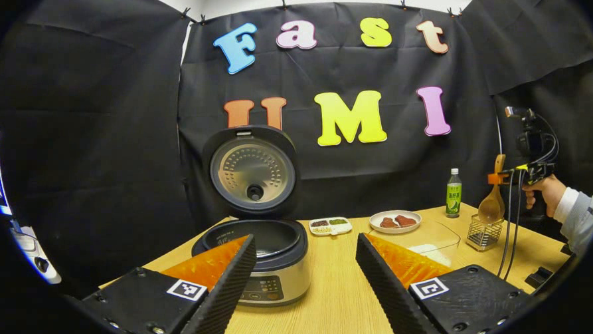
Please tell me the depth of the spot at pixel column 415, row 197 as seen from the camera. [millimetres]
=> 1010
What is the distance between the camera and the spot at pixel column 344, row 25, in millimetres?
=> 1021
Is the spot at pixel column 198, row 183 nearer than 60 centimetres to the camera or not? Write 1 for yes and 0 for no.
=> 0
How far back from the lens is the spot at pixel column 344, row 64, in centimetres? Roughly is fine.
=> 104
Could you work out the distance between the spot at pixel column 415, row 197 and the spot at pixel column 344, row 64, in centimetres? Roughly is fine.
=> 94
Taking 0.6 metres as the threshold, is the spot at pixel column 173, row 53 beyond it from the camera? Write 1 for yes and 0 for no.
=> 1
